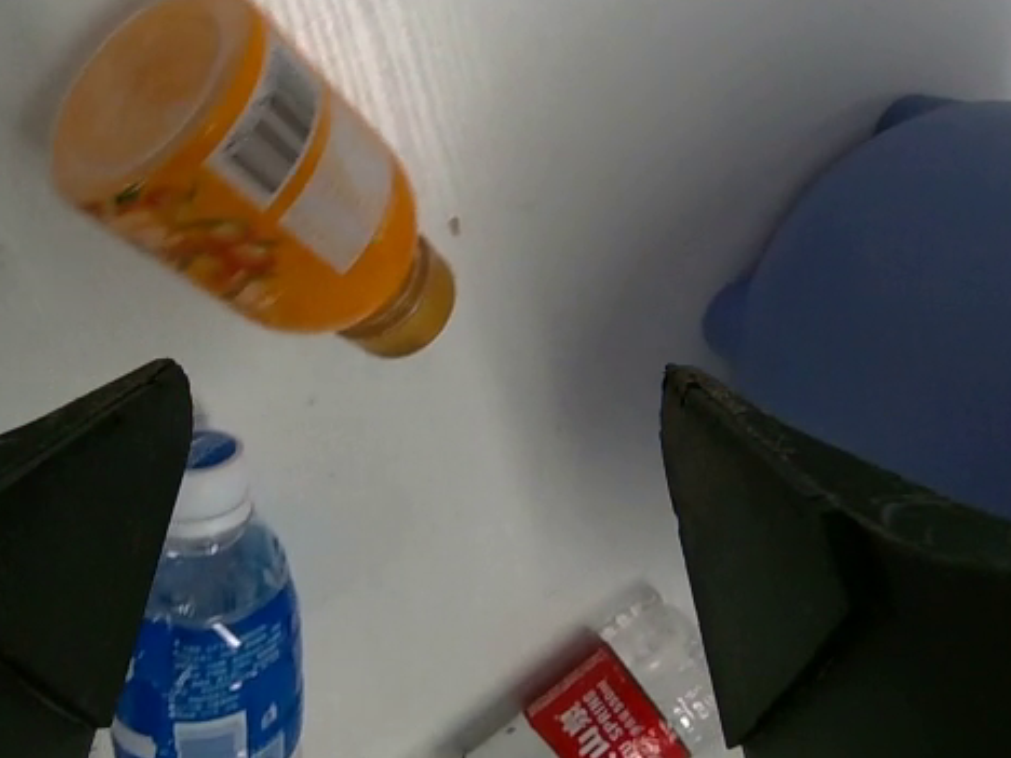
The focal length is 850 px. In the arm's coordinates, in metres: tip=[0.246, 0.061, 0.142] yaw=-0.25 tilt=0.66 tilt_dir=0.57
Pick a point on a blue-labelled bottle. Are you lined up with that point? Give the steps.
Blue-labelled bottle: pixel (206, 722)
Going straight down, the gripper lands at: (311, 267)
Offset right in the image ≈ -0.039 m
Offset up in the image ≈ -0.147 m
Image right, in the arm's axes = (cos(yaw), sin(yaw)) = (cos(-0.25), sin(-0.25)) = (0.969, -0.247)
Image up, in the arm's axes = (-sin(yaw), cos(yaw)) = (0.247, 0.969)
Move = offset right * image right + offset up * image up = -0.039 * (0.969, -0.247) + (-0.147) * (0.247, 0.969) = (-0.074, -0.133) m
Target = tip + move = (0.246, 0.061) + (-0.074, -0.133) = (0.172, -0.072) m
Length of the move = sqrt((-0.074)^2 + (-0.133)^2) = 0.152 m
Lined up (within 0.02 m)? 0.152 >= 0.02, so no
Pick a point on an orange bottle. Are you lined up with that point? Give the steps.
Orange bottle: pixel (206, 143)
Going straight down, the gripper lands at: (311, 267)
Offset right in the image ≈ -0.021 m
Offset up in the image ≈ 0.032 m
Image right, in the arm's axes = (cos(yaw), sin(yaw)) = (cos(-0.25), sin(-0.25)) = (0.969, -0.247)
Image up, in the arm's axes = (-sin(yaw), cos(yaw)) = (0.247, 0.969)
Move = offset right * image right + offset up * image up = -0.021 * (0.969, -0.247) + 0.032 * (0.247, 0.969) = (-0.012, 0.036) m
Target = tip + move = (0.246, 0.061) + (-0.012, 0.036) = (0.234, 0.097) m
Length of the move = sqrt((-0.012)^2 + 0.036^2) = 0.038 m
Lined up (within 0.02 m)? 0.038 >= 0.02, so no
